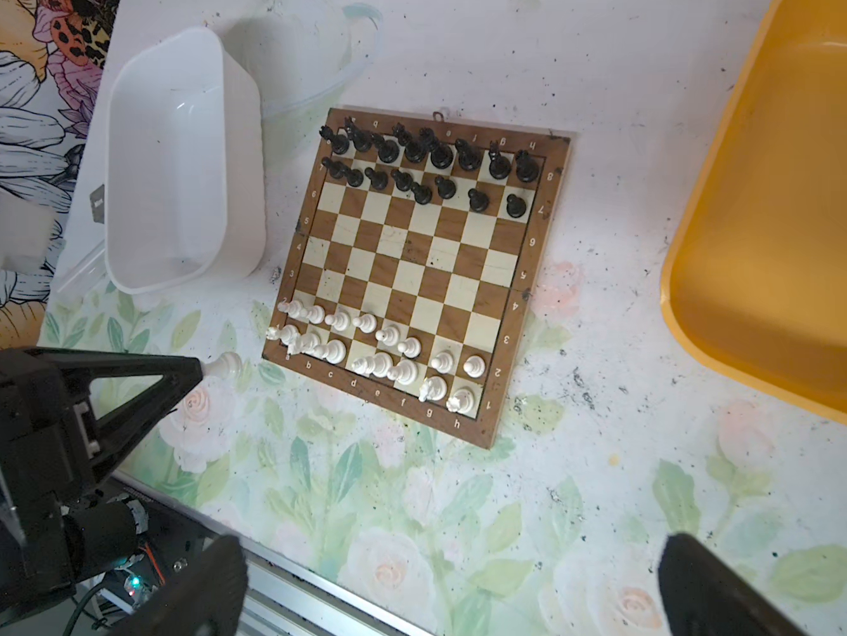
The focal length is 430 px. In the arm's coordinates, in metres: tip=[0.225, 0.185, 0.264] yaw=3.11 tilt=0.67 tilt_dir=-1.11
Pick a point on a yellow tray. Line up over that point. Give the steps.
Yellow tray: at (844, 208)
Going straight down, the gripper lands at: (564, 419)
Offset right in the picture ≈ 0.185 m
Offset up in the picture ≈ 0.137 m
Picture right, in the arm's axes = (cos(yaw), sin(yaw)) = (cos(3.11), sin(3.11)) = (-1.000, 0.032)
Picture up, in the arm's axes = (-sin(yaw), cos(yaw)) = (-0.032, -1.000)
Move = offset right · picture right + offset up · picture up = 0.185 · (-1.000, 0.032) + 0.137 · (-0.032, -1.000) = (-0.189, -0.131) m
Target = tip + move = (0.225, 0.185) + (-0.189, -0.131) = (0.036, 0.054) m
Length of the move = √((-0.189)² + (-0.131)²) = 0.230 m
Lined up already (within 0.02 m)? 0.230 ≥ 0.02, so no
